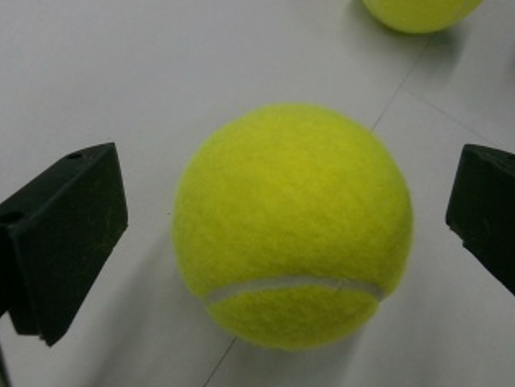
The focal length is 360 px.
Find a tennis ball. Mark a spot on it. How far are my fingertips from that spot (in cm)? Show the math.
Where the fingertips would meet: pixel (279, 174), depth ≈ 10.8 cm
Tennis ball: pixel (291, 220), depth ≈ 7.1 cm
Forward = object depth − fingertip depth = 7.1 − 10.8 = -3.7 cm
Right of the fingertips ≈ 0.1 cm
Down from the fingertips ≈ 1.1 cm
Total distance = √(forward² + right² + down²) = √((-3.7)² + 0.1² + 1.1²) = 3.9 cm
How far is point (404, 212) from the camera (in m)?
0.08
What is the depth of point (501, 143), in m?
0.18
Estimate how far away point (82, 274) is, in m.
0.07
